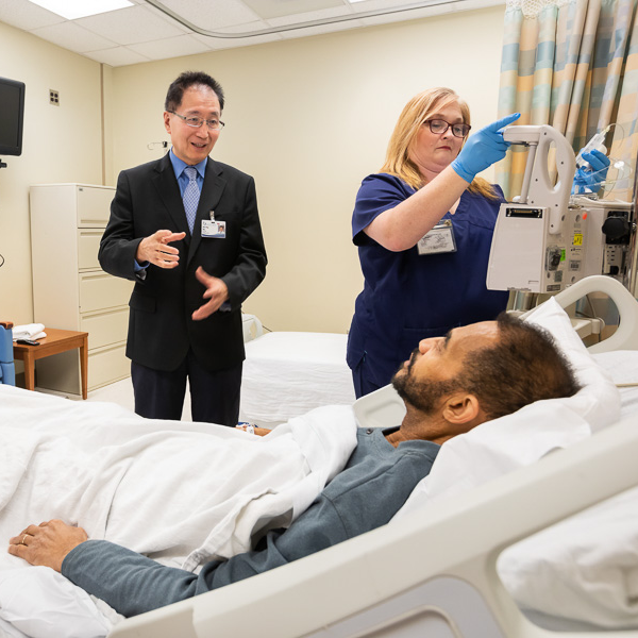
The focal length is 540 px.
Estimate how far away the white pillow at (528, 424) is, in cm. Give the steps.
Opposite edges: (395, 516), (608, 374)
Real size ~ 32.9 cm
Size in the image = sqrt((608 - 395)**2 + (516 - 374)**2) = 256 px
Distance = focal length * real size / size in the image = 540 * 32.9 / 256 = 69.4 cm
